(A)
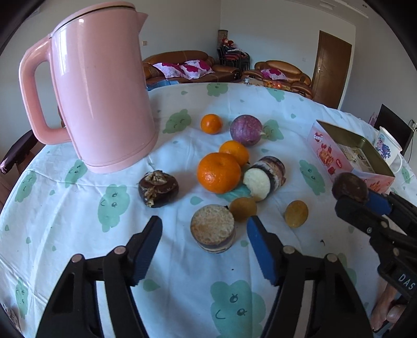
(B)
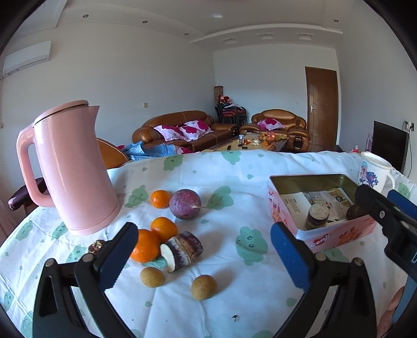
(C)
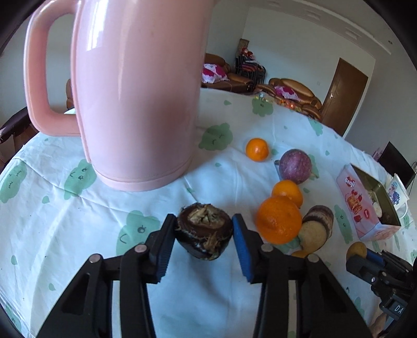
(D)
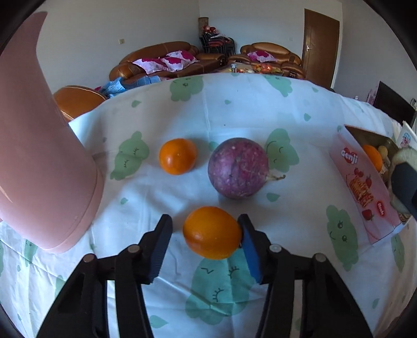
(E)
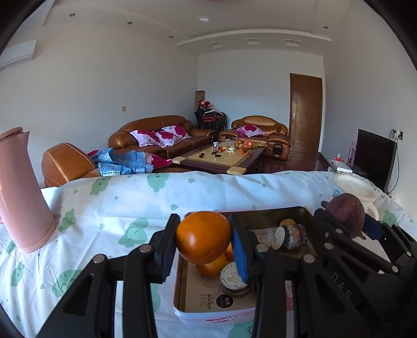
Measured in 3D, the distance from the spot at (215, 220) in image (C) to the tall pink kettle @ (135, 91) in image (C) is 11.1 cm.
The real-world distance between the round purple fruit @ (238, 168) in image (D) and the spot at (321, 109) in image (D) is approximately 20.1 cm.
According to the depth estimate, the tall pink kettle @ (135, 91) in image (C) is 10.0 cm from the camera.
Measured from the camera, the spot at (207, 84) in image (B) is 387.2 cm away.
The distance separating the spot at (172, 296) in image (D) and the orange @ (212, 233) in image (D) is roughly 5.7 cm.
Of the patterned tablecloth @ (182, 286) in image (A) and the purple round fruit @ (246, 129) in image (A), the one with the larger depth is the purple round fruit.
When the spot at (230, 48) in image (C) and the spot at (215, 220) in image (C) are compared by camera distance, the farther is the spot at (230, 48) in image (C).
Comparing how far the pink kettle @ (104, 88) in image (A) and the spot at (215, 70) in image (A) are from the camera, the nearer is the pink kettle @ (104, 88) in image (A).
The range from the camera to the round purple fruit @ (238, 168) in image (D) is 11.1 cm.
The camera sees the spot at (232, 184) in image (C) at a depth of 18.5 cm.
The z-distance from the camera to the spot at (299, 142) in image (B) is 272.5 cm.
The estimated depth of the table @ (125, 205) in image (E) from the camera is 27.4 cm.
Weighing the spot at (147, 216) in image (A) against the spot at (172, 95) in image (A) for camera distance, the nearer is the spot at (147, 216) in image (A).
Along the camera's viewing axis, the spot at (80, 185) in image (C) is 14.3 cm out.
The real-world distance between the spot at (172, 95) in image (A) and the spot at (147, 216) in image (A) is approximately 24.6 cm.
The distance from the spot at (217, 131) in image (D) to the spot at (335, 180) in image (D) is 15.4 cm.
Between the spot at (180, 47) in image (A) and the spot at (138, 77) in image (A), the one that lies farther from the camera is the spot at (180, 47) in image (A).
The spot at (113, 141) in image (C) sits 12.0 cm from the camera.
